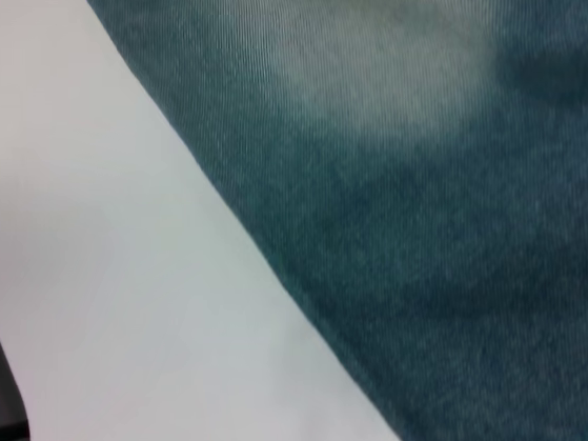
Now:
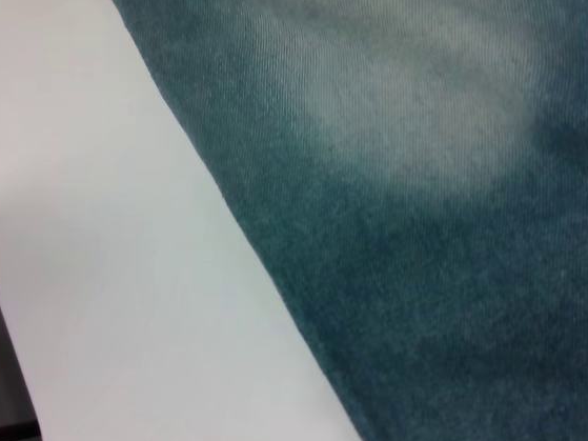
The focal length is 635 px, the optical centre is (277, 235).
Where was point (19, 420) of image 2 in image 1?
[14, 420]
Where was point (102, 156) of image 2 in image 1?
[75, 134]
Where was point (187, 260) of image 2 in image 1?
[164, 231]
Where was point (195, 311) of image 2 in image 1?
[174, 279]
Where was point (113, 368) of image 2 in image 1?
[97, 342]
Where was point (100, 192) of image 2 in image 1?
[75, 170]
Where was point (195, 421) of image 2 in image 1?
[180, 387]
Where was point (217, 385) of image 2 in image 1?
[199, 350]
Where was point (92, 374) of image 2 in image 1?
[76, 349]
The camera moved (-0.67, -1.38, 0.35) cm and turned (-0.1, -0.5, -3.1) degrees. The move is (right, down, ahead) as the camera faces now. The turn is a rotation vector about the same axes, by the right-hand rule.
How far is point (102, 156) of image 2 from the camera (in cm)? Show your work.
Same point in image 1: (75, 134)
Lens distortion: small
Corrected for the turn = (75, 134) rotated by (0.1, 0.5, 3.1) degrees = (87, 123)
Disparity in y = 123 - 156 = -33 px
Pixels from centre = 123 - 235 = -112 px
Depth = (focal length · move down - pixels from centre · move ahead) / disparity = (635 · (-1.38) - (-112) · 0.35) / (-33) = (-876.3 - (-39.2)) / (-33) = -837.1 / (-33) = 25.4 cm
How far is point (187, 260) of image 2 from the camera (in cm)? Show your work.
Same point in image 1: (164, 231)
Lens distortion: small
Corrected for the turn = (164, 231) rotated by (0.1, 0.5, 3.1) degrees = (170, 224)
Disparity in y = 224 - 260 = -36 px
Pixels from centre = 224 - 235 = -11 px
Depth = (focal length · move down - pixels from centre · move ahead) / disparity = (635 · (-1.38) - (-11) · 0.35) / (-36) = (-876.3 - (-3.85)) / (-36) = -872.45 / (-36) = 24.2 cm
